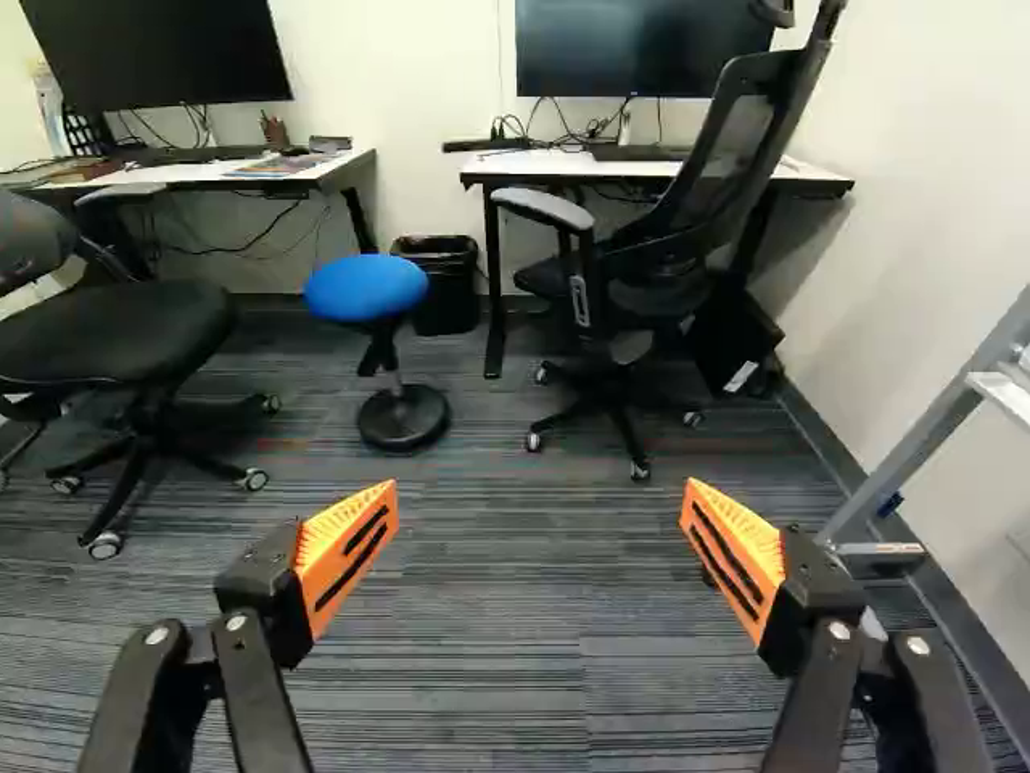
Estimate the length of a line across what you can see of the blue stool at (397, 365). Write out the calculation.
Real size ≈ 60.8 cm
Edges: (353, 257), (429, 442)
Apparent size = √((429 - 353)² + (442 - 257)²) = 200 px
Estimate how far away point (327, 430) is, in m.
1.405
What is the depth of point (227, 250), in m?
1.886
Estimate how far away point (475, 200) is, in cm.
174.1
